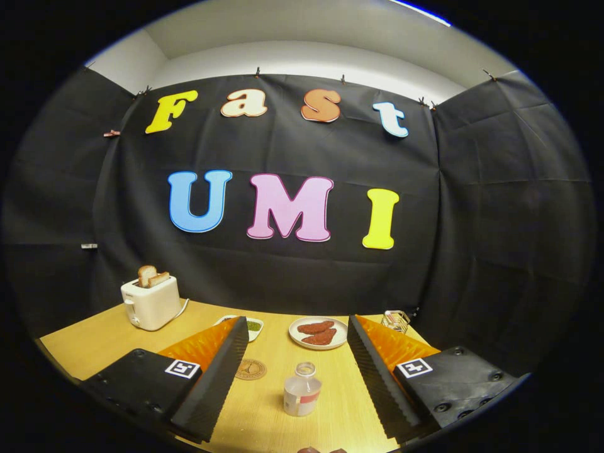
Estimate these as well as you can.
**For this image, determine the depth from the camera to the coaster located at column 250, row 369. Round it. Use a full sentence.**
From the viewpoint of this photo, the coaster located at column 250, row 369 is 34cm away.

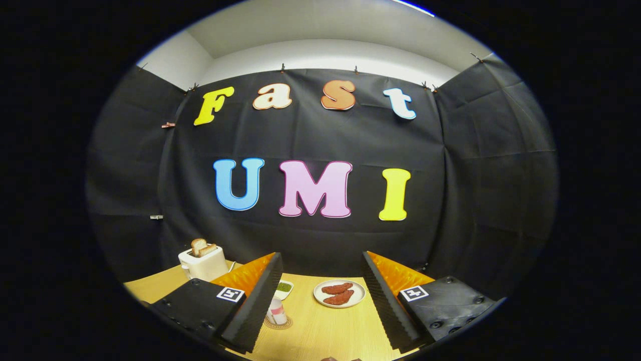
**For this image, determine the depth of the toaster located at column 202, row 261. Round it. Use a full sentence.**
From the viewpoint of this photo, the toaster located at column 202, row 261 is 42cm away.

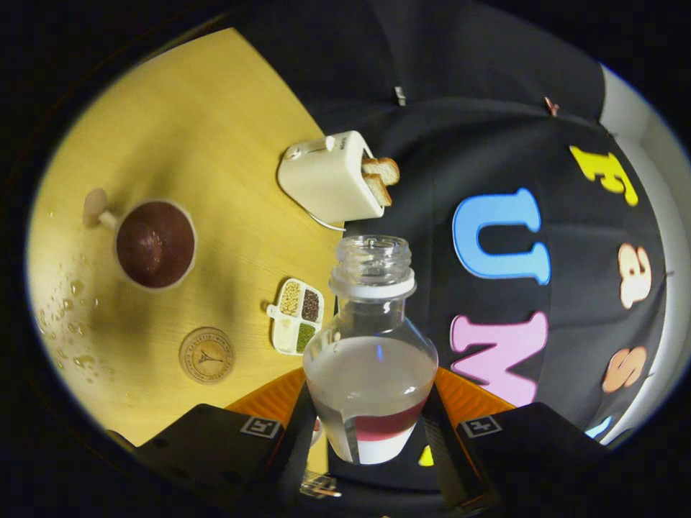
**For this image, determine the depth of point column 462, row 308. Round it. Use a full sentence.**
From the viewpoint of this photo, point column 462, row 308 is 55cm away.

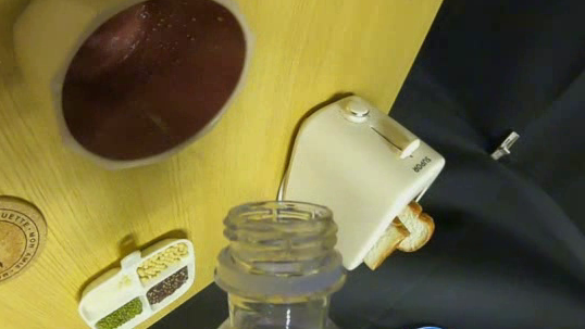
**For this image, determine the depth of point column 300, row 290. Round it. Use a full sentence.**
From the viewpoint of this photo, point column 300, row 290 is 8cm away.

